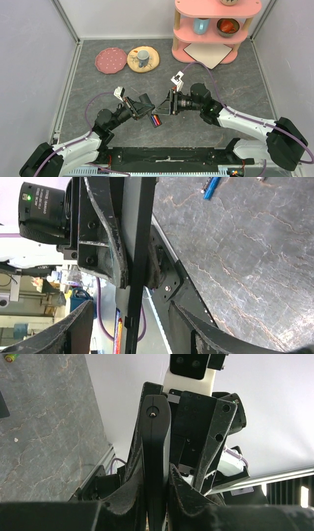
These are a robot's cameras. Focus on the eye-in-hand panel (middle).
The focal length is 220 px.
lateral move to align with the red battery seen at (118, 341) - Left by 1 cm
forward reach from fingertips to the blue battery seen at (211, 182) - 27 cm
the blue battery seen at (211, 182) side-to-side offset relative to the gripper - Right by 14 cm
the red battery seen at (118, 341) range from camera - 16 cm
